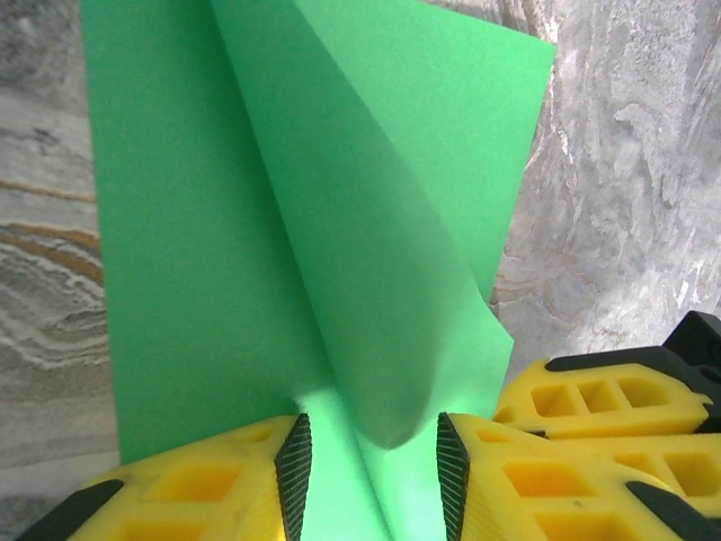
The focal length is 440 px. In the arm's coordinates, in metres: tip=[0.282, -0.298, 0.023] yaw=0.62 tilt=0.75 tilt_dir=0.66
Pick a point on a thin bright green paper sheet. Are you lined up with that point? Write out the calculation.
Thin bright green paper sheet: at (311, 160)
Spot straight below the gripper: (362, 429)
Offset right in the image ≈ -0.008 m
Offset up in the image ≈ 0.057 m
Image right, in the arm's axes = (cos(yaw), sin(yaw)) = (cos(0.62), sin(0.62)) = (0.814, 0.581)
Image up, in the arm's axes = (-sin(yaw), cos(yaw)) = (-0.581, 0.814)
Move = offset right · image right + offset up · image up = -0.008 · (0.814, 0.581) + 0.057 · (-0.581, 0.814) = (-0.040, 0.042) m
Goal = tip + move = (0.282, -0.298) + (-0.040, 0.042) = (0.242, -0.256) m
Length of the move = √((-0.040)² + 0.042²) = 0.058 m
Lined up (within 0.02 m)? 0.058 ≥ 0.02, so no
